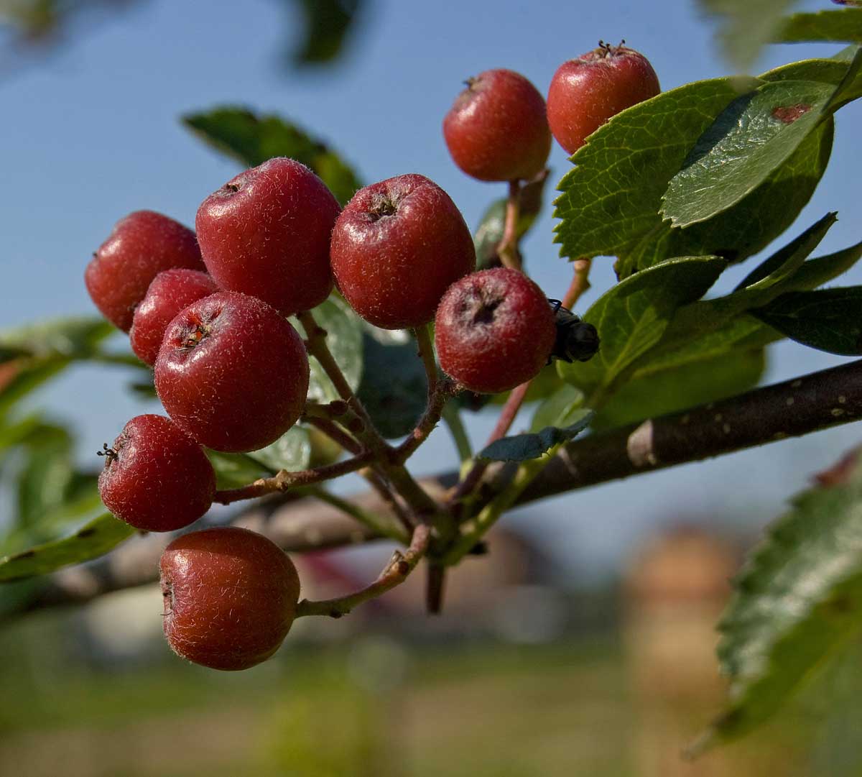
Q1. Could you estimate how far the black fly at (572, 336) is from the camera? A rough figure will do.
A1. 0.13 meters, roughly.

Q2. the camera and the berry stem at (294, 479) less than 0.3 meters apart?
A2. Yep.

Q3. Give me the range from the camera to the cluster of red berries at (266, 357). A rough figure will do.
A3. Looks like 0.12 meters.

Q4. Guess how far the red berry at (271, 234) is from the lens. A rough figure will do.
A4. It's 0.13 meters away.

Q5. How far from the red berry at (271, 234) is the berry stem at (294, 479)? A rough figure will do.
A5. It comes to 0.02 meters.

